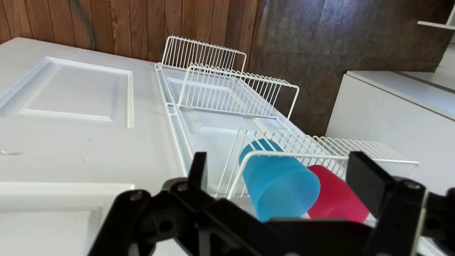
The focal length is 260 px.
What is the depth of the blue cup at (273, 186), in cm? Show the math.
True span ≈ 7.9 cm
Edges: (247, 189), (319, 181)
Span in the image = √((319 - 247)² + (189 - 181)²) = 72 px
Distance = focal length · true span / span in the image = 260 · 7.9 / 72 = 28.5 cm
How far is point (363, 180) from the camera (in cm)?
14.1
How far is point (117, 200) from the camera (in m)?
0.105
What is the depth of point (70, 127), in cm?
45.2
